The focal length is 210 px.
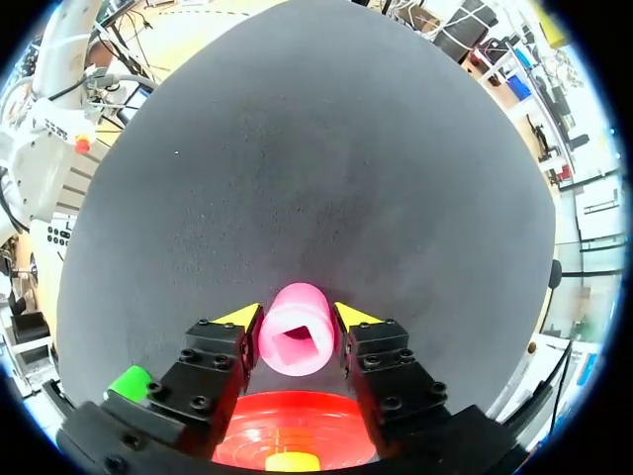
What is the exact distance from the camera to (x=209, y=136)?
0.14m

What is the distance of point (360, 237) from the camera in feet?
0.45

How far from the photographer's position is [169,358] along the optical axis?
0.388ft

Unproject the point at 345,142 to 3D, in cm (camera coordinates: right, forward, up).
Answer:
(3.0, 14.2, 6.5)

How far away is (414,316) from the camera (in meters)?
0.13

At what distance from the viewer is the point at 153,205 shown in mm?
129

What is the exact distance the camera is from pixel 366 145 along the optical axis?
14.3 centimetres

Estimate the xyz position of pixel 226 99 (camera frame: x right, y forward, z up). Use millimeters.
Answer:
(-65, 140, 109)

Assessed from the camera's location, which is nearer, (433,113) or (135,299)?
(135,299)

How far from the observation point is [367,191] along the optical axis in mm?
139

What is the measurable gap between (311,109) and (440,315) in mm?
195

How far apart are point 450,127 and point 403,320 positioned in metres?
0.19

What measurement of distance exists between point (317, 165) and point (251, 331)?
0.11 metres

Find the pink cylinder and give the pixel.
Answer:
[298, 341]

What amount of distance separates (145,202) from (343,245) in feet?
0.50

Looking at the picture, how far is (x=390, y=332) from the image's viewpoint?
75 mm

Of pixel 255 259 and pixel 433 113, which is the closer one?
pixel 255 259
